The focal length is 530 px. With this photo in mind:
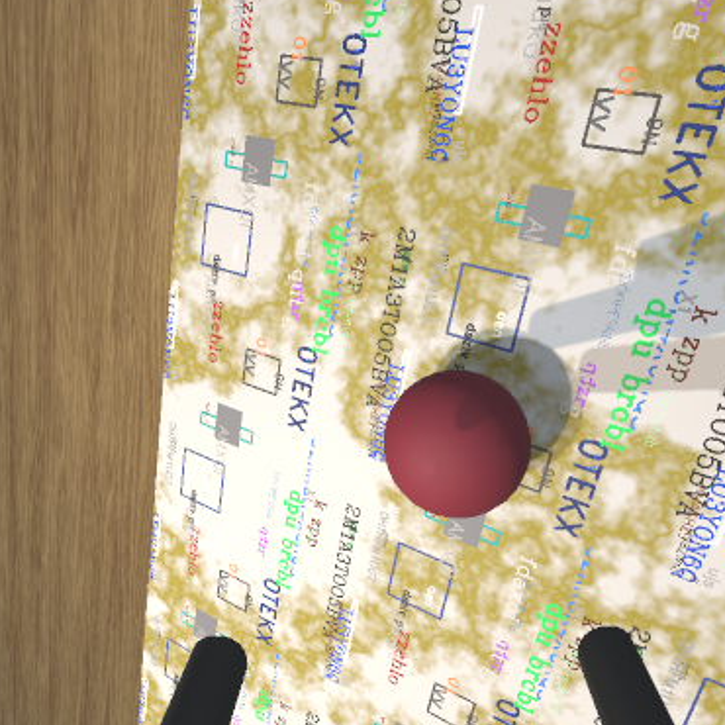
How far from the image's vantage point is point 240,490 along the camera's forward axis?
351 millimetres

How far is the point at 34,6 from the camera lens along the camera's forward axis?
1299 millimetres

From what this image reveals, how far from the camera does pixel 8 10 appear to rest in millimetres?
1340

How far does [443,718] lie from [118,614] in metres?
1.578

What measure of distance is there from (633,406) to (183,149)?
0.938 feet

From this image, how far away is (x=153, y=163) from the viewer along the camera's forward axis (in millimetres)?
1220

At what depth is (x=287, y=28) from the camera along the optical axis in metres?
0.276

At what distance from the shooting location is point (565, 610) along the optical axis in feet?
0.861

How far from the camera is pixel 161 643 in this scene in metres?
0.418

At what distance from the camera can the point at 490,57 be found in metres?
0.233

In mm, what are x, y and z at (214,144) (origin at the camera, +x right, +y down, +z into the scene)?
(-83, -125, 310)

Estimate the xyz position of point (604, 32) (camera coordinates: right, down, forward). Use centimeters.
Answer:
(10.1, -13.6, 21.0)

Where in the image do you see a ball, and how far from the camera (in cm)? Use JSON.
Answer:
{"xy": [457, 443], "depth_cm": 20.5}
